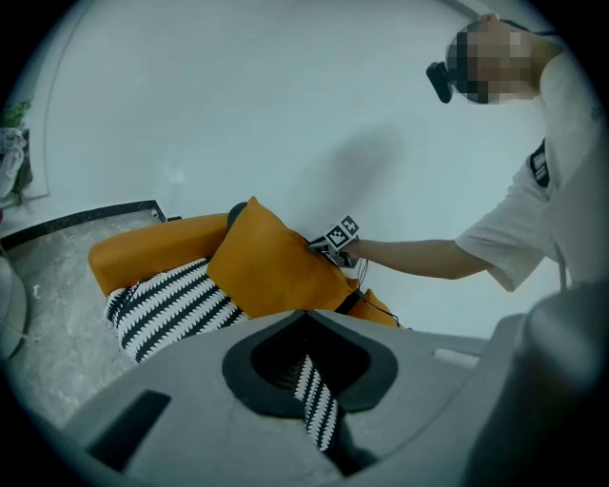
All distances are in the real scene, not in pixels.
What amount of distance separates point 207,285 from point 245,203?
1.389 ft

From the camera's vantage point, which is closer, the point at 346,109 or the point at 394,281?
the point at 346,109

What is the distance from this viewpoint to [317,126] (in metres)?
0.525

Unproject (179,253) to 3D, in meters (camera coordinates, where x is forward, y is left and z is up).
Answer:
(0.452, 0.482, -0.046)

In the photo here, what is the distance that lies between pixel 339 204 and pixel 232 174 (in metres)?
0.590

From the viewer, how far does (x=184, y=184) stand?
83.9cm

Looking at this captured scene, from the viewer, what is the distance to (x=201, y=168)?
2.487ft

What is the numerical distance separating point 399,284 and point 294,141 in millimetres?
824

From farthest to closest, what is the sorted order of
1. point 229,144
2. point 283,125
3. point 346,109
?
point 229,144 > point 283,125 > point 346,109

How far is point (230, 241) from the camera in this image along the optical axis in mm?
546

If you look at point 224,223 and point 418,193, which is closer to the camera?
point 418,193

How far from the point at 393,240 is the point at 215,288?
2.550ft

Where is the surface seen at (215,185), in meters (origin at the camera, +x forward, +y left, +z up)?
(0.754, 0.534, 0.335)

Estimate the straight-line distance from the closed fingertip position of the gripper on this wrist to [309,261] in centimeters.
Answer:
42.1

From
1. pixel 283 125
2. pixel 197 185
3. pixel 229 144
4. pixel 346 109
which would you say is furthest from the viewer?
pixel 197 185

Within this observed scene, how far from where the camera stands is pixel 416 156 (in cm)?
44.5

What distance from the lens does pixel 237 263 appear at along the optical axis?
523 mm

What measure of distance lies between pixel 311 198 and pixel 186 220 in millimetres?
532

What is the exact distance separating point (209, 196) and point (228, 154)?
0.287 metres

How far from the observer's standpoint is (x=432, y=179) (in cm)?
44.7

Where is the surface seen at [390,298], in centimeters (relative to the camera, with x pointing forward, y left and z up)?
(62.4, -42.7, -28.1)

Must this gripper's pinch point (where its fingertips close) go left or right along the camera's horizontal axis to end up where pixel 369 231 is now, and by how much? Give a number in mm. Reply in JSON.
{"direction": "right", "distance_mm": 270}

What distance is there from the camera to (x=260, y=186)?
2.217 ft

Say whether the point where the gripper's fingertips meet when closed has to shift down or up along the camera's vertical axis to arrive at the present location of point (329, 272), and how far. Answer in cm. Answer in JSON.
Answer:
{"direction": "down", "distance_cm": 6.4}

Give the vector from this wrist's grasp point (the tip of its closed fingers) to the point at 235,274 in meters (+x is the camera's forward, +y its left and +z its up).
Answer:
(0.415, 0.278, -0.076)

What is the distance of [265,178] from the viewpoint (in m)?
0.656
